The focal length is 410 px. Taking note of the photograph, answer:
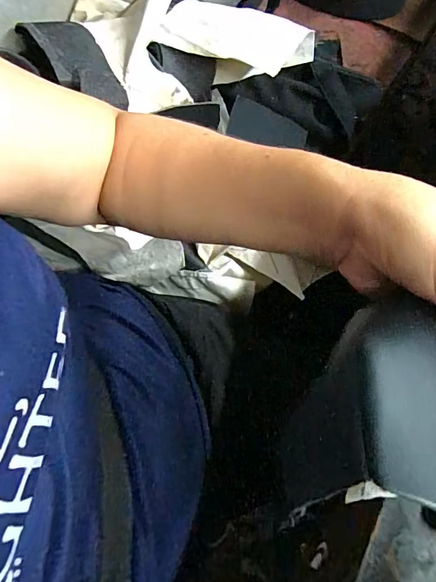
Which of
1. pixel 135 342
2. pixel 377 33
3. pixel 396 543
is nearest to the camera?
pixel 396 543

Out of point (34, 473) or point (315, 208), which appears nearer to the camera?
point (315, 208)

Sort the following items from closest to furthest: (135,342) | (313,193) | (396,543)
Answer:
(313,193), (396,543), (135,342)

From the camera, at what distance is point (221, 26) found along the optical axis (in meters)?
0.425

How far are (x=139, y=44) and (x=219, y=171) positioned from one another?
0.265 meters

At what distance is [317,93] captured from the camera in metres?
0.460

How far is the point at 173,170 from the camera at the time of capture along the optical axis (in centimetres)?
25.2

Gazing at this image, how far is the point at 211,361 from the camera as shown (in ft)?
1.394

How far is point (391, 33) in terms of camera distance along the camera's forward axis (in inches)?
21.12

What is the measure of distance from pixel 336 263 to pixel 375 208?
0.140 feet

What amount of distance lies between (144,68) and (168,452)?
14.27 inches

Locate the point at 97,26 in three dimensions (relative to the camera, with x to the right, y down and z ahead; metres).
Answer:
(-0.138, -0.301, 0.430)

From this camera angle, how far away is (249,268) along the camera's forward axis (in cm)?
51.5

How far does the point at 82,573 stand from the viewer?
27.1 centimetres

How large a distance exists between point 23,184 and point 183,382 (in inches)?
8.55

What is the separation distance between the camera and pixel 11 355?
0.215 m

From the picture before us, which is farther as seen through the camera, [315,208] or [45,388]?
[45,388]

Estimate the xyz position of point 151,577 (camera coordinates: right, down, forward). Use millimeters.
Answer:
(-35, 166, 313)

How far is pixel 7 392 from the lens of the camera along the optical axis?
21.5 centimetres

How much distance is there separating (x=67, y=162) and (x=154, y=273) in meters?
0.247

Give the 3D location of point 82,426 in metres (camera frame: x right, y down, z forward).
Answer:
(-0.076, 0.072, 0.283)

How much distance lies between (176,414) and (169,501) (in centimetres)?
5.5

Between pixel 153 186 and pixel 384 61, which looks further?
pixel 384 61
